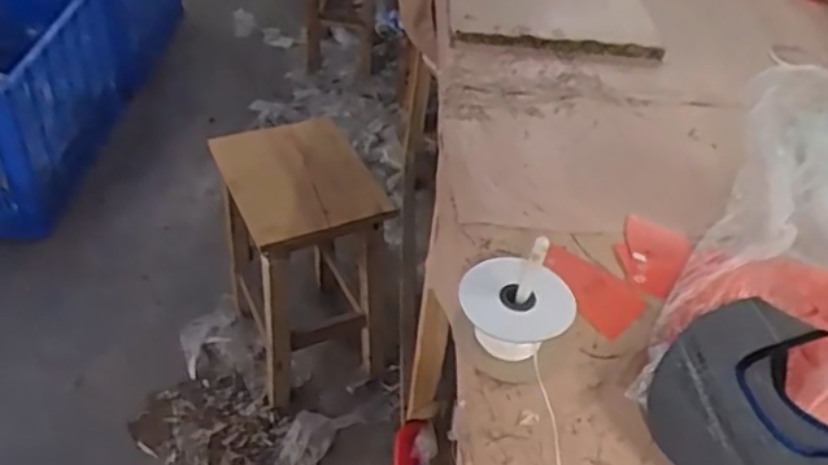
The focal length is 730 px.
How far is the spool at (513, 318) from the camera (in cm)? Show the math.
Endpoints: (458, 300), (575, 300)
Real span ≈ 9.7 cm
Span in pixels = 575 − 458 = 117 px
Distance = focal length × real span ÷ span in pixels = 730 × 9.7 ÷ 117 = 60.5 cm
